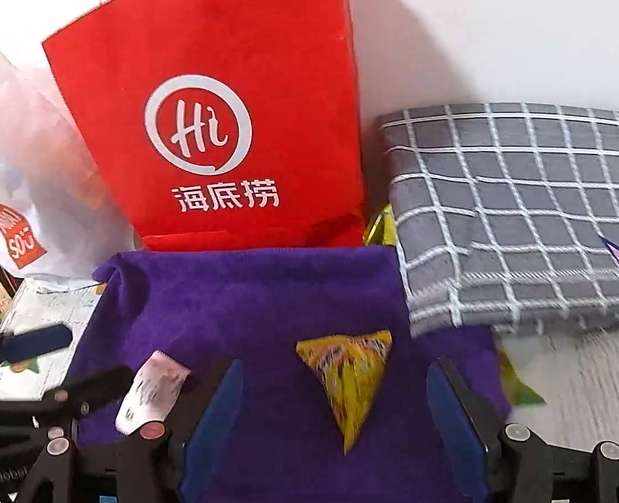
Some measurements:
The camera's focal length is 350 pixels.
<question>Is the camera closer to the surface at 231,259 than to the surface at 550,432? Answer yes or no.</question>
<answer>no</answer>
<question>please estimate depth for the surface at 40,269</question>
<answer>about 12.3 in</answer>
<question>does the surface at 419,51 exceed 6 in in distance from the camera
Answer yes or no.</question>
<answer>yes</answer>
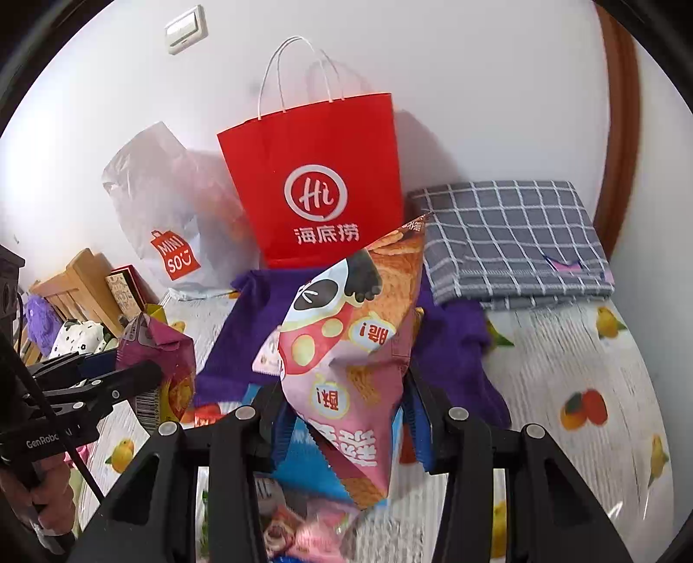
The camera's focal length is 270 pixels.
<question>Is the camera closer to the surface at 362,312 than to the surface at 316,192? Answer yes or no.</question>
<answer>yes</answer>
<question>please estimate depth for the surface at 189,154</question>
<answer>about 12.7 in</answer>
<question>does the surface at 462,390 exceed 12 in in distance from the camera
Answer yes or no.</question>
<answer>no</answer>
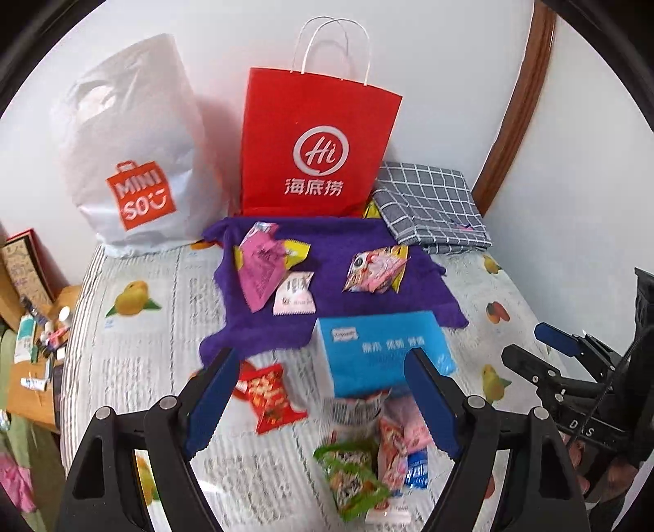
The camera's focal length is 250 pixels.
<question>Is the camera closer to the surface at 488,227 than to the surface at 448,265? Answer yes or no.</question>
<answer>no</answer>
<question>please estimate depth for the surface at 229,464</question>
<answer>about 7.4 in</answer>
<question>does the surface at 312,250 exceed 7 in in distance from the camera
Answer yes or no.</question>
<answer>yes</answer>
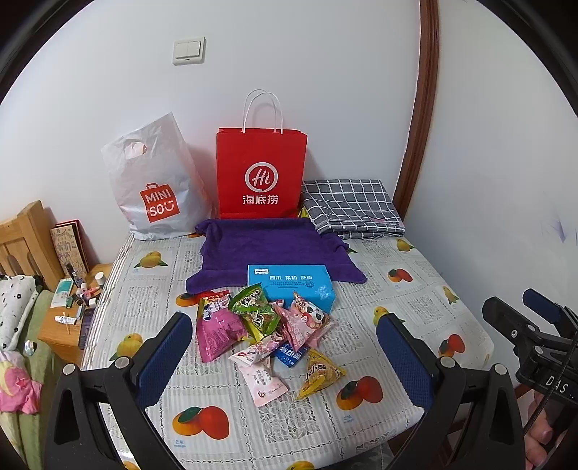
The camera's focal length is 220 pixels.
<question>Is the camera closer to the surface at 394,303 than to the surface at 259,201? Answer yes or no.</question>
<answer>yes</answer>
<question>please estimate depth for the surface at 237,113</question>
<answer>about 21.0 in</answer>
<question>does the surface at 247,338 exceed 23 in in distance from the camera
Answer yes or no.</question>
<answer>no</answer>
